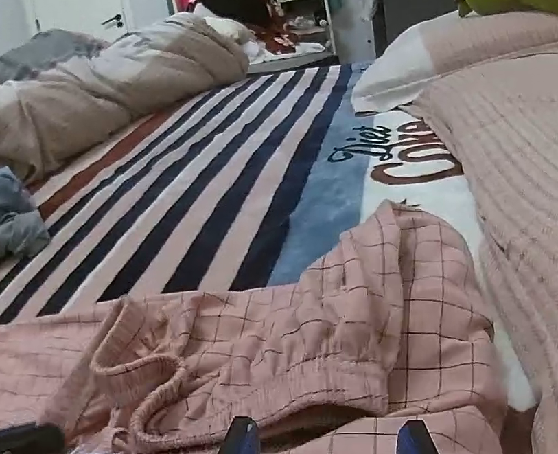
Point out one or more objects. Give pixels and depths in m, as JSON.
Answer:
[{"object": "striped blanket", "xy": [195, 144], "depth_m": 0.728}]

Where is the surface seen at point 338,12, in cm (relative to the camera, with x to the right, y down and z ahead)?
(34.9, -147.2, 258.7)

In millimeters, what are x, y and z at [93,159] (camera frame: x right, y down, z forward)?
(-386, -156, 825)

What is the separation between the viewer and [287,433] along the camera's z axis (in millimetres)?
151

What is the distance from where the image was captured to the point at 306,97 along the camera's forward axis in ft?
2.88

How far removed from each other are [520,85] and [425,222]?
0.32 meters

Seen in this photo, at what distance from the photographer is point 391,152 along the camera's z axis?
1.645 ft

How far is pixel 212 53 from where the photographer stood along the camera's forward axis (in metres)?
1.11

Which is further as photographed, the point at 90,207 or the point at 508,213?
the point at 90,207

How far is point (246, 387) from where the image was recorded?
0.18m

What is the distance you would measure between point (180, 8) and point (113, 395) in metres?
2.89

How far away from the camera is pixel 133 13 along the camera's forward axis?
9.234 ft

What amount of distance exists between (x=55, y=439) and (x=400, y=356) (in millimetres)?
186

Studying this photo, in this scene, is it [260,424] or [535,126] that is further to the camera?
[535,126]

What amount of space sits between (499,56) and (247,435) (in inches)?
25.97

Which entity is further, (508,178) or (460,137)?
(460,137)

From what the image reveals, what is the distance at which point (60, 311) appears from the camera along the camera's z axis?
1.160 ft

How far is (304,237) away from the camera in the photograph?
1.226ft
